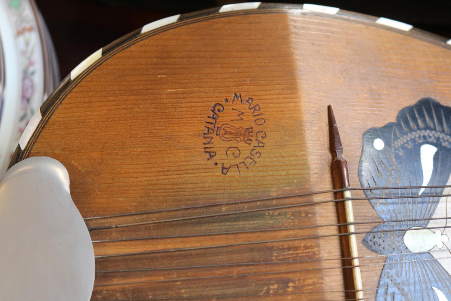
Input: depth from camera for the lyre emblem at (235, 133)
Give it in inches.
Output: About 6.2 in from the camera.
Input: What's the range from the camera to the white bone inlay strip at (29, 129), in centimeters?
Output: About 15.4 cm from the camera.
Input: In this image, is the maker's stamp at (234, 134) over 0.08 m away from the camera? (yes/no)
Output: yes
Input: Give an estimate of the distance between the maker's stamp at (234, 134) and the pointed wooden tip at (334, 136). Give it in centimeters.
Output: Estimated: 3.3 cm.
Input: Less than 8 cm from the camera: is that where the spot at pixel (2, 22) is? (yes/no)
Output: no
